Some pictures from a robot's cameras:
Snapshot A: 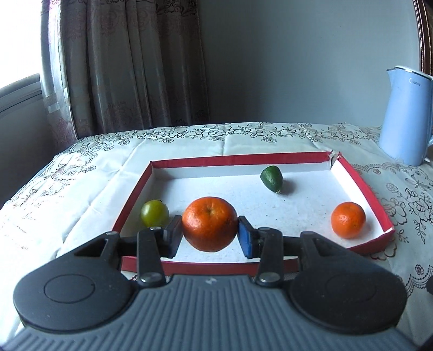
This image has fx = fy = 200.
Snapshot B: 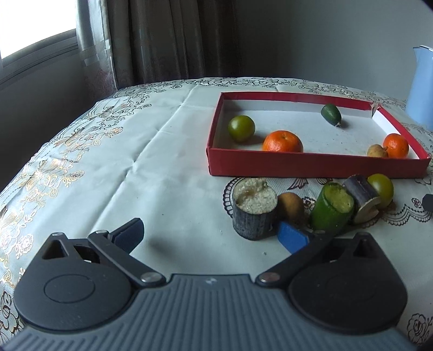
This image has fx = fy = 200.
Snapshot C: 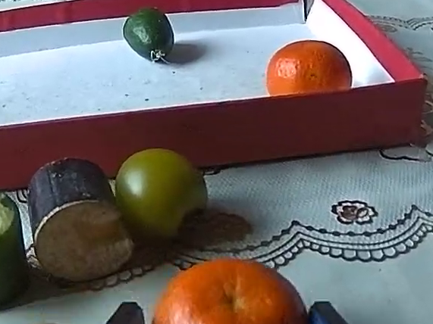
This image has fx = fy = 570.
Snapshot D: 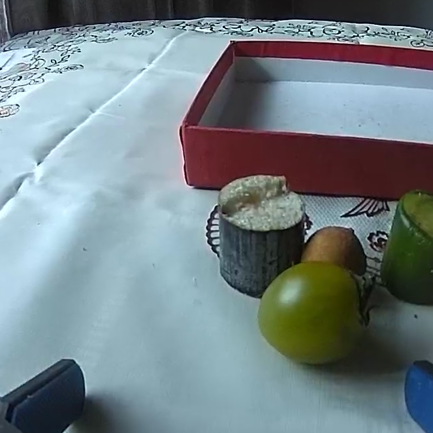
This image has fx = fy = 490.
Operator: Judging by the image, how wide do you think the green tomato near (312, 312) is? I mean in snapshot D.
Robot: To grasp the green tomato near (312, 312), the gripper must open about 0.033m.
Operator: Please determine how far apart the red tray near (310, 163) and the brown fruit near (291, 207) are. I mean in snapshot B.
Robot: A string stretched from the red tray near (310, 163) to the brown fruit near (291, 207) would measure 0.062m.
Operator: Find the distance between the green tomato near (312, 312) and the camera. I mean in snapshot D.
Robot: The green tomato near (312, 312) sits 0.145m from the camera.
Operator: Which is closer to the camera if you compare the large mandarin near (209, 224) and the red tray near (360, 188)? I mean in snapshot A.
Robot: In the depth comparison of the large mandarin near (209, 224) and the red tray near (360, 188), the closer one is the large mandarin.
